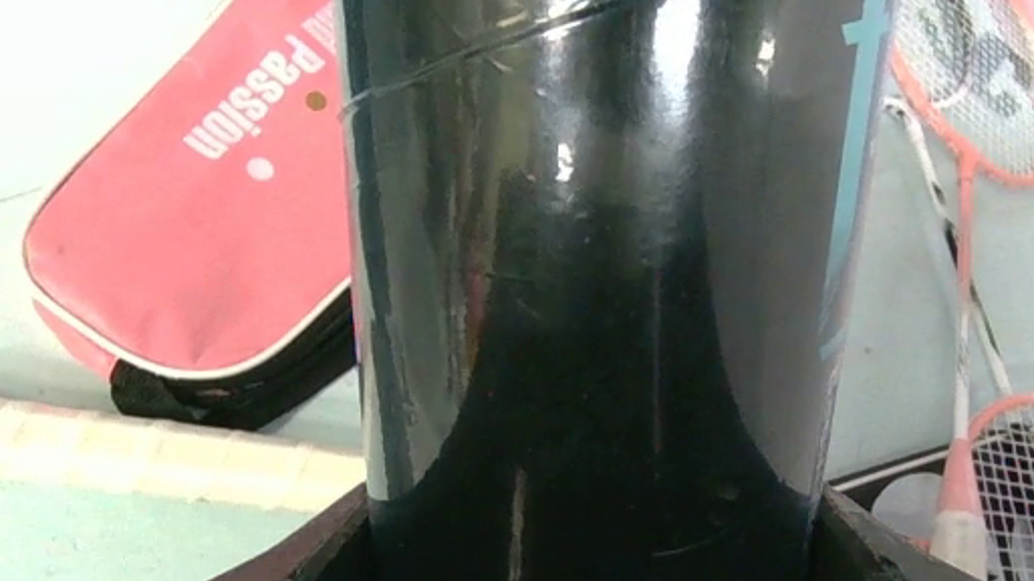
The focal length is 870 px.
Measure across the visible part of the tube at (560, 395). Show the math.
Actual size ~ 5.7 cm
Edge pixels: (363, 395), (831, 395)
Apparent size = 831 - 363 = 468 px
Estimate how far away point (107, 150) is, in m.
0.32
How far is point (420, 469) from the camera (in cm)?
10.2
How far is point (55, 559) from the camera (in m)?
0.29
